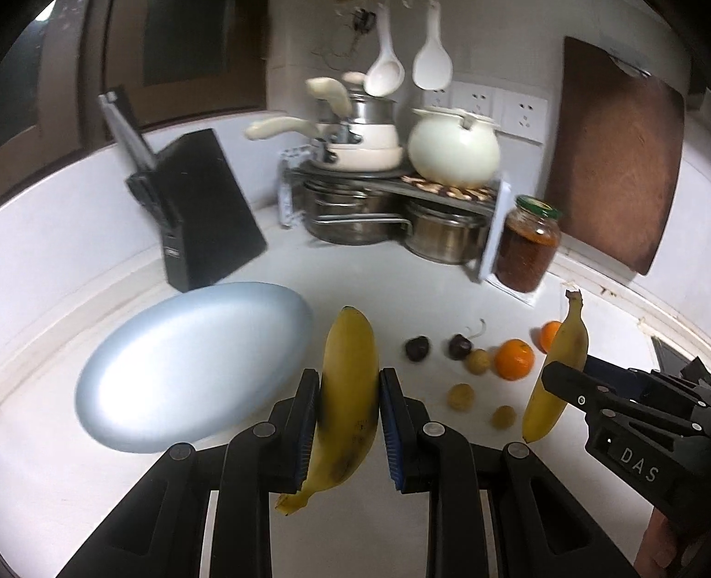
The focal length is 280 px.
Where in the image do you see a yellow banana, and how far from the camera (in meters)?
[349, 388], 0.103 meters

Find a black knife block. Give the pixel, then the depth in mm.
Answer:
[204, 213], 343 mm

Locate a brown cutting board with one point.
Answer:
(618, 149)

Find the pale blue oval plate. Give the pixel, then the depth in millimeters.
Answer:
(185,370), 264 millimeters

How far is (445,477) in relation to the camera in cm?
5.6

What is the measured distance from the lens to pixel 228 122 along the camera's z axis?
0.413 metres

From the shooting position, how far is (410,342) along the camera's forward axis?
296 millimetres

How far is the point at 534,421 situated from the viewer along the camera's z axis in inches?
5.88

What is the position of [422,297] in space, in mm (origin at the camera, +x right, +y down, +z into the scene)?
(95, 12, 396)

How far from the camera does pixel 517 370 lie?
0.259m

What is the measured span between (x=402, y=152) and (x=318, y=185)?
0.168 metres

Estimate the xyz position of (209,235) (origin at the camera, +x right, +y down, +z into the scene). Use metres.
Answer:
(-0.209, -0.079, 0.364)

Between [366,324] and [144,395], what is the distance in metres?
0.270

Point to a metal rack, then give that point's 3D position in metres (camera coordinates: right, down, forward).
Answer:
[443,198], at (0.128, -0.133, 0.385)

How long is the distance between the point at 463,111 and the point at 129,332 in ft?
1.883

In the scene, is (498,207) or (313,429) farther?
(498,207)

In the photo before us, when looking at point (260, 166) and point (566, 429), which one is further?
point (260, 166)

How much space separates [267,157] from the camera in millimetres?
519

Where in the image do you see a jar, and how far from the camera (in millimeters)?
[528, 243], 367 millimeters

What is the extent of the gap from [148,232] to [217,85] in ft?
1.056

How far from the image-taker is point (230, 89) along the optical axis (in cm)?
43.3

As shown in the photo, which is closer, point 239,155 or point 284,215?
point 239,155

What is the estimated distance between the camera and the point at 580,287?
446 mm
